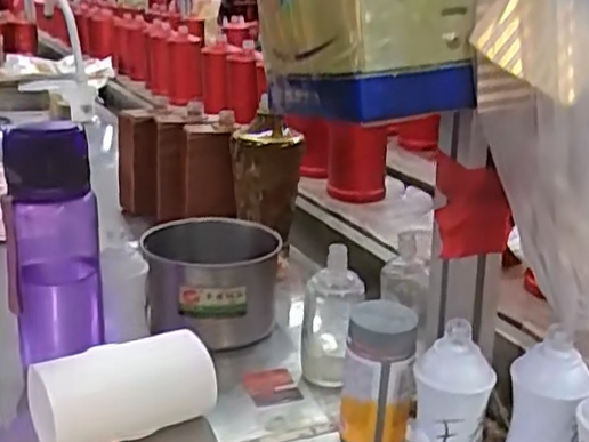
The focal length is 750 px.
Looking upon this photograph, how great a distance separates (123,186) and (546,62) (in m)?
0.779

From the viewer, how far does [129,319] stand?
0.749 meters

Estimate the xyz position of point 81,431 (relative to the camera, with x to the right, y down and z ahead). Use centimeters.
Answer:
(-15.7, 15.5, 55.0)

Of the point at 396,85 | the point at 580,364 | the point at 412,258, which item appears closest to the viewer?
the point at 396,85

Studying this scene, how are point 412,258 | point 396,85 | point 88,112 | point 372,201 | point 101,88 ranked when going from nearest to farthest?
point 396,85 < point 412,258 < point 372,201 < point 88,112 < point 101,88

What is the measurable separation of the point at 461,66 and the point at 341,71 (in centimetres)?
7.3

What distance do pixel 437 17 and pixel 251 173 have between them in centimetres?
47.7

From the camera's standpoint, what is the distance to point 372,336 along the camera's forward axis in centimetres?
54.0

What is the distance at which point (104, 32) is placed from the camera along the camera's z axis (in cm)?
241.8

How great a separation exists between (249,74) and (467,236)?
1087mm

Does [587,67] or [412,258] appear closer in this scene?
[587,67]

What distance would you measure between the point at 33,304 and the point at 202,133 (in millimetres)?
410

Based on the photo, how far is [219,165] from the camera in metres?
1.009

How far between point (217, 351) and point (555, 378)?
33.3cm

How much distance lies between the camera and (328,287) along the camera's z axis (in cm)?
63.8

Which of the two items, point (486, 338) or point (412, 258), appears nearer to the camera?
point (486, 338)

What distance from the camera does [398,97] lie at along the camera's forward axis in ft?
1.448

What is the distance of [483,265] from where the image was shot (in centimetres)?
58.1

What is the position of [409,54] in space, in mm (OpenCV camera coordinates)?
(69, -101, 451)

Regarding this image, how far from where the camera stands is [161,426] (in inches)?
22.82

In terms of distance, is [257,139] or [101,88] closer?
[257,139]

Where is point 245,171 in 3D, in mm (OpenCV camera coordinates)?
(-59, -60, 905)

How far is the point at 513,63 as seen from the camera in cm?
45.7
